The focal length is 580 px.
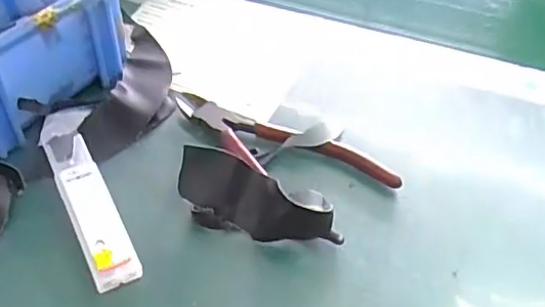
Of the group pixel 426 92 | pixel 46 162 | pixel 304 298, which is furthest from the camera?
pixel 426 92

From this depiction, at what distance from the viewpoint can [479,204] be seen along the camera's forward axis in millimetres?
375

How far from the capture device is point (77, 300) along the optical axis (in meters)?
0.316

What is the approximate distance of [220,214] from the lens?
34.2 cm

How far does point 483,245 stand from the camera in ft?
1.155

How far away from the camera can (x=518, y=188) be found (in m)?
0.387

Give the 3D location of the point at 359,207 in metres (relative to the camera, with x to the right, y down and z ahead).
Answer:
(0.054, 0.034, 0.365)

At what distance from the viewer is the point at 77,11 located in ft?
1.224

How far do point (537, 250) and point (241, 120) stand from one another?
0.671 feet

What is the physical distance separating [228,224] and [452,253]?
0.134m

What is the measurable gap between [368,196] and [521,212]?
0.099 m

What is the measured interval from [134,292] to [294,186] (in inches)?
4.60

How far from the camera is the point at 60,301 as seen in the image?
315mm

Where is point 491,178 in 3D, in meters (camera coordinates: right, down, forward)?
(0.147, 0.017, 0.391)

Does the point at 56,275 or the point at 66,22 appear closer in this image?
the point at 56,275

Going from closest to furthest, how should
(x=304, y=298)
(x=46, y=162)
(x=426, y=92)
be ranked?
(x=304, y=298), (x=46, y=162), (x=426, y=92)

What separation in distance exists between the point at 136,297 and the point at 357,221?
0.137m

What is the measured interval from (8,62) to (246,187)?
0.159 meters

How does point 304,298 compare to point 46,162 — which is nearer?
point 304,298

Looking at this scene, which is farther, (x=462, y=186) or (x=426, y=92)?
(x=426, y=92)

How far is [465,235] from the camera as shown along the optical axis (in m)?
0.357

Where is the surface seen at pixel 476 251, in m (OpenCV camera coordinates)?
(0.123, 0.059, 0.349)

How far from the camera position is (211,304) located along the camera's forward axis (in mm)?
315
